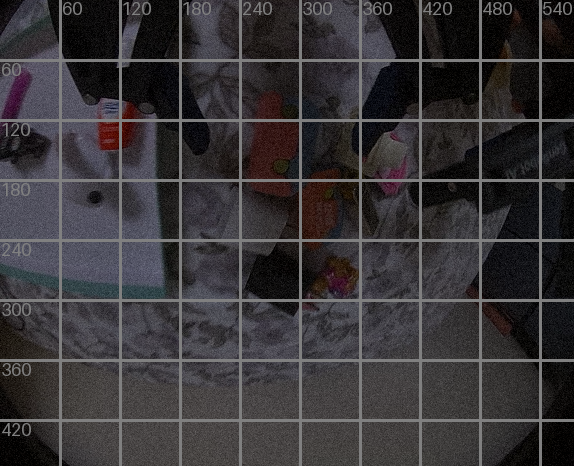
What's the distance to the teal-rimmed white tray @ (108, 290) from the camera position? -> Approximately 0.135m.
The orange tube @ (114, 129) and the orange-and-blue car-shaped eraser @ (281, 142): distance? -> Approximately 0.108m.
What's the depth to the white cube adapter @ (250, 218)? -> Approximately 0.149m.
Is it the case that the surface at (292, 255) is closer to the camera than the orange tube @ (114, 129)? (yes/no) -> No.
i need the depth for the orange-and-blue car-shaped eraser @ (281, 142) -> Approximately 0.135m.
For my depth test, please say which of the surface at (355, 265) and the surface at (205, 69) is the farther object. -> The surface at (355, 265).
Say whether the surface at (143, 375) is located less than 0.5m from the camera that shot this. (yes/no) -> Yes.
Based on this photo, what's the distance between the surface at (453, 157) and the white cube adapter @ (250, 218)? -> Approximately 0.273m.
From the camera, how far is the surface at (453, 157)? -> Approximately 0.224m.
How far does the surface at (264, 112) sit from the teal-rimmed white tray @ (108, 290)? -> Approximately 0.189m.
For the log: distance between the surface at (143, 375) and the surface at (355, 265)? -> Approximately 0.379m.
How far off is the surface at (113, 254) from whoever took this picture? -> Approximately 0.148m.
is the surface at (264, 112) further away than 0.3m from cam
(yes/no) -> No.
